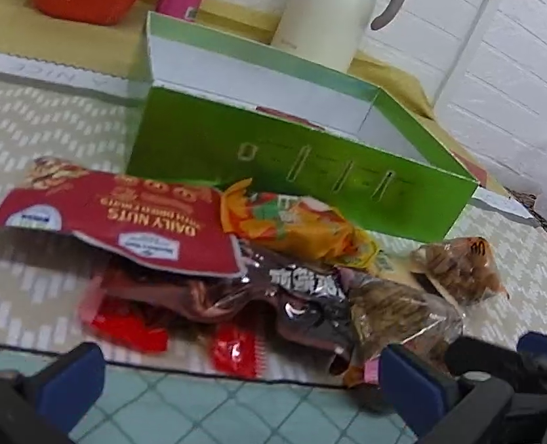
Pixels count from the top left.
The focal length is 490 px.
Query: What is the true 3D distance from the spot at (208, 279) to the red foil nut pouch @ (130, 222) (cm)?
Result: 5.2 cm
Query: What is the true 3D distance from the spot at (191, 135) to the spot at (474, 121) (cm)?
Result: 87.1 cm
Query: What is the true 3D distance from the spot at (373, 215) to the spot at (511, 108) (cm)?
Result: 81.2 cm
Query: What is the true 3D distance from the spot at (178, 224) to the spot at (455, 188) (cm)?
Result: 24.5 cm
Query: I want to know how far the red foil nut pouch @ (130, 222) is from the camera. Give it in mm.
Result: 243 mm
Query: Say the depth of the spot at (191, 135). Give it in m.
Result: 0.306 m
